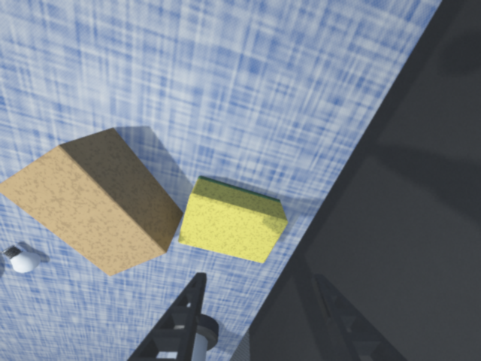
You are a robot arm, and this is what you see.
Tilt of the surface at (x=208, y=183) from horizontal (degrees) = 89°
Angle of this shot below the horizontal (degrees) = 63°
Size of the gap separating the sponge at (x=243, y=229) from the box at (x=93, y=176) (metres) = 0.004 m
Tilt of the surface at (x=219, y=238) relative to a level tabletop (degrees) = 0°
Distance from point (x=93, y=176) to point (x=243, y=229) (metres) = 0.120 m
